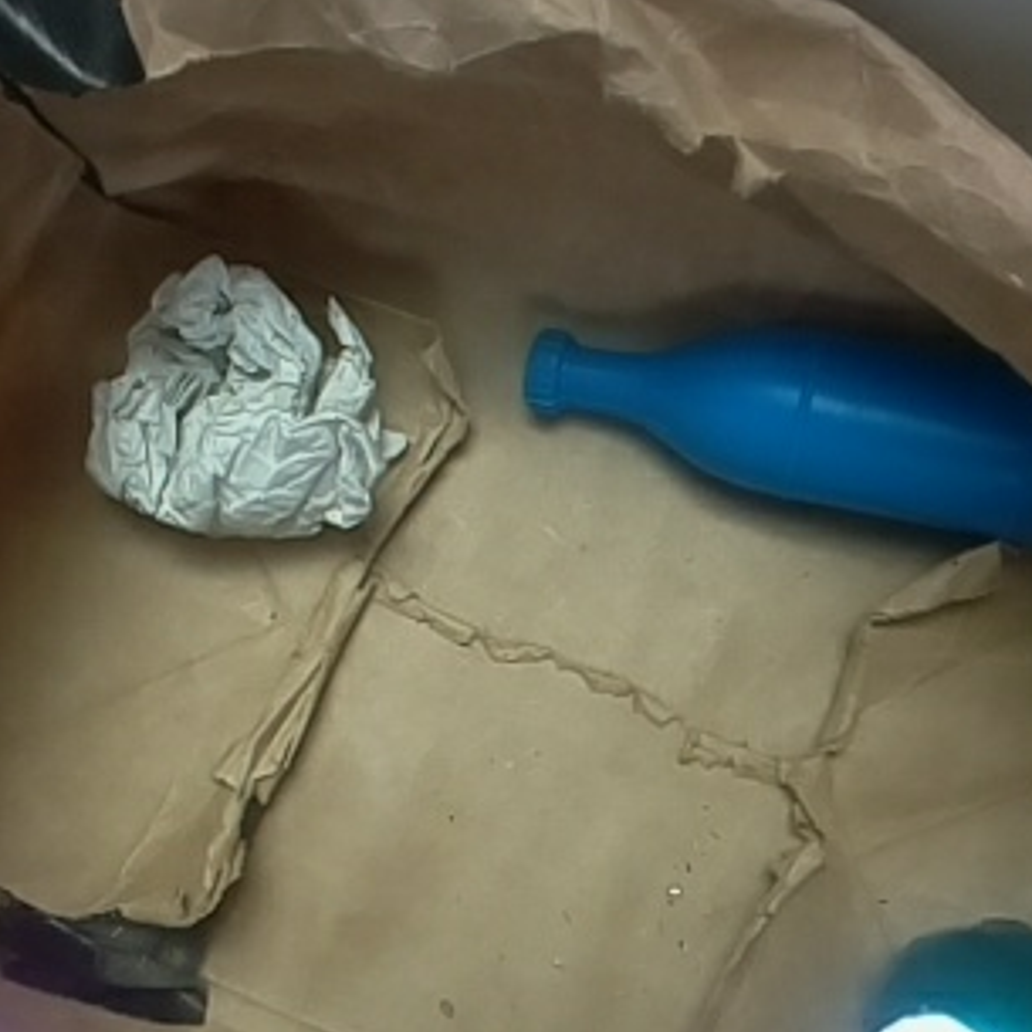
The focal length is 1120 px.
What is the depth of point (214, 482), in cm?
21.5
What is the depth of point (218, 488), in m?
0.217
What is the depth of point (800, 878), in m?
0.223
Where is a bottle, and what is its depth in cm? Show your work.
Pixel: (837, 434)
Endpoints: (810, 506), (846, 330)
Size in the image = sqrt((846 - 810)^2 + (506 - 330)^2) = 180 px
Actual size: about 3.4 cm
Distance = focal length * actual size / size in the image = 1120 * 3.4 / 180 = 21.2 cm
